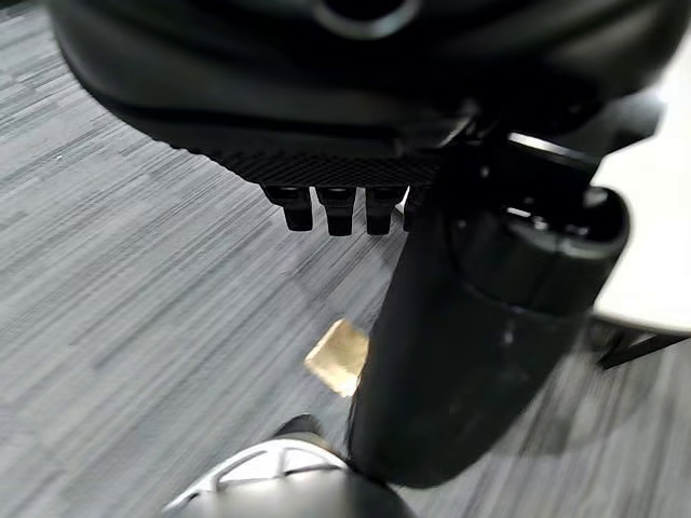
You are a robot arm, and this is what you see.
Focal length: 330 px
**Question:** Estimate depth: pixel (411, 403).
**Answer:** 6.4 centimetres.

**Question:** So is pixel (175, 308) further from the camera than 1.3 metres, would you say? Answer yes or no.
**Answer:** No.

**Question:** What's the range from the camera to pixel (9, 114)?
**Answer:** 87.0 centimetres.

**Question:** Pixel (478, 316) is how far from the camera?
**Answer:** 5.1 centimetres.

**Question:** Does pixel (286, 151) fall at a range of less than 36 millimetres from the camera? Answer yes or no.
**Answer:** No.

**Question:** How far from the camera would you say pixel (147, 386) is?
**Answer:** 56.8 centimetres.

